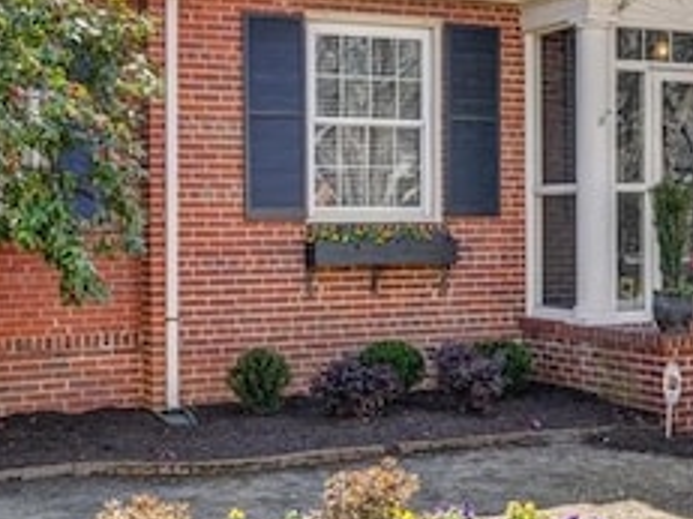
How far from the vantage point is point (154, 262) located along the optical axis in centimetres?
947

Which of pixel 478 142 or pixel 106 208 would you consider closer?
pixel 106 208

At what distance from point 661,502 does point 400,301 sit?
3783 millimetres

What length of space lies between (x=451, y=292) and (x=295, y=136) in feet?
6.13

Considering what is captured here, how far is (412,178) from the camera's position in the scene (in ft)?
33.5

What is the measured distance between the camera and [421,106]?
10.2m

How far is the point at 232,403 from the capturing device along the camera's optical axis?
31.5 feet

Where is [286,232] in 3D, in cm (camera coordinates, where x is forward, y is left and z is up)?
(978, 46, 21)

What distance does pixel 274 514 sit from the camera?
6.71 metres

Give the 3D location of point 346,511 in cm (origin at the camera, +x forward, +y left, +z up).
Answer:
(525, -1, -106)

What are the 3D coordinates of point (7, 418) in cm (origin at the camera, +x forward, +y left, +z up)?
(920, 242, -114)

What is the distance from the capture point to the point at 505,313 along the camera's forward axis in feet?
34.5

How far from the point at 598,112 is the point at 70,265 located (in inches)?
170

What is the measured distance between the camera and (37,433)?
8.73 m

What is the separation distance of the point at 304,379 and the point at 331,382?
0.64m

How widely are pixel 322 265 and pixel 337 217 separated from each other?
43 centimetres

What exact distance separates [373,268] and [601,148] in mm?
2075

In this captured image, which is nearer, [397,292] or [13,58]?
[13,58]

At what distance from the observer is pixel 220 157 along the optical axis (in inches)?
377

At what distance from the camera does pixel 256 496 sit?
283 inches
